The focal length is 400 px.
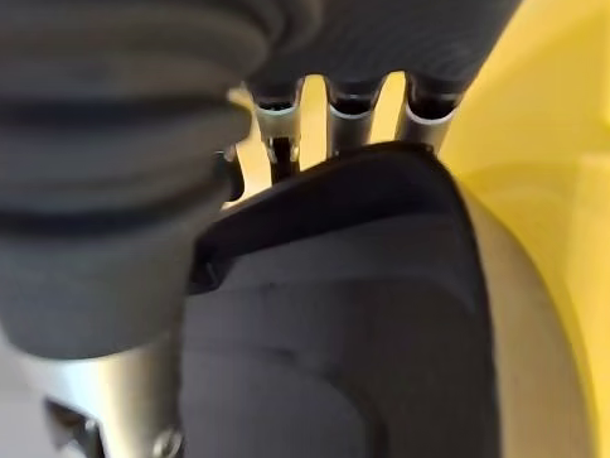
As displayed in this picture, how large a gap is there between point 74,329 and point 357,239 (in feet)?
0.388

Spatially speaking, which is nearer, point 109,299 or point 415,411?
point 109,299

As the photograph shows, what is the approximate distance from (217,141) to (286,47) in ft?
0.096

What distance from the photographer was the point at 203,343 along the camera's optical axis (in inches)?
8.54

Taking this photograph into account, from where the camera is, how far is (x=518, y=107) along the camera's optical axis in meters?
0.170

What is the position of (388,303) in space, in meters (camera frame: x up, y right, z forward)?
(-0.030, 0.034, 0.156)

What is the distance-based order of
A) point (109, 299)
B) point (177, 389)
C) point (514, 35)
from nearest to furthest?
point (109, 299) → point (177, 389) → point (514, 35)

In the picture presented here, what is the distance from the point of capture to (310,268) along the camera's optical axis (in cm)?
18.1

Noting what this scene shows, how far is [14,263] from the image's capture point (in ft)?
0.167

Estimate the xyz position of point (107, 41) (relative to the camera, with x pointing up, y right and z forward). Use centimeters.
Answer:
(1.9, -2.0, 4.2)

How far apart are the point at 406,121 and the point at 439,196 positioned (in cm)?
2.6

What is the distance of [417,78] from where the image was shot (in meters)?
0.096

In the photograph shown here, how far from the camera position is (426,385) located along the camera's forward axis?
0.137 meters

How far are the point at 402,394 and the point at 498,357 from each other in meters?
0.056

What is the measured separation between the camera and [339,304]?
6.81 inches

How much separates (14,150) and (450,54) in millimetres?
76

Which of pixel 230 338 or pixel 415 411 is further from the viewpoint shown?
pixel 230 338

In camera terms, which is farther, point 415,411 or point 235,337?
point 235,337

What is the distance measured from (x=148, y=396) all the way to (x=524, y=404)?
89 mm

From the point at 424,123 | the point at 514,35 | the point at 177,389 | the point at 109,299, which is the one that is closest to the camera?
the point at 109,299

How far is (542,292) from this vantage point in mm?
128

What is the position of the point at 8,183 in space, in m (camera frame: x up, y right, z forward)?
(0.005, -0.034, 0.047)

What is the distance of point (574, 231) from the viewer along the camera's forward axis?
14.4 cm
